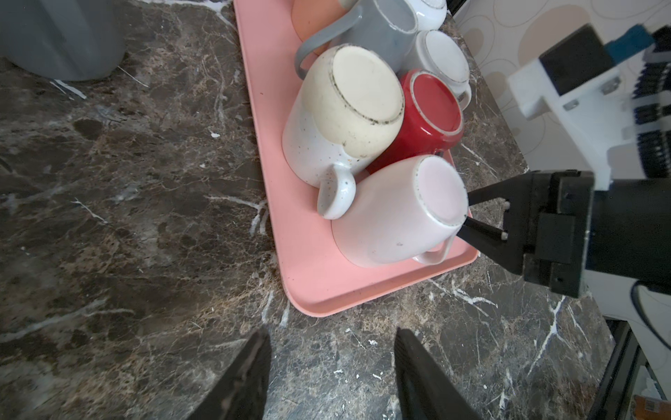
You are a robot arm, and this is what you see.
Scanning the camera image from right to left, does the white mug at (406, 213) show up earlier than the gripper? Answer: Yes.
Seen from the camera, to align the gripper with the red cup at (432, 128), should I move the gripper left or right? Answer: Right.
